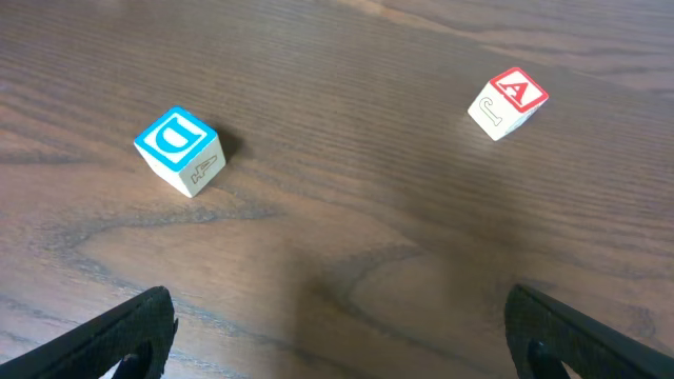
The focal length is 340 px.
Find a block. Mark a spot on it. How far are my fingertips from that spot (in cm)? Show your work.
Where the fingertips would meet: at (333, 313), depth ≈ 9.5 cm
Block: at (179, 146), depth ≈ 16.6 cm
Ahead = object depth − fingertip depth = 16.6 − 9.5 = 7.1 cm
Right of the fingertips ≈ -7.5 cm
Down from the fingertips ≈ -5.5 cm
Straight-line distance = √(ahead² + right² + down²) = √(7.1² + (-7.5)² + (-5.5)²) = 11.7 cm
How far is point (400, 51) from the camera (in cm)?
25.6
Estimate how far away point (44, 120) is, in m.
0.196
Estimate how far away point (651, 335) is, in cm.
18.4
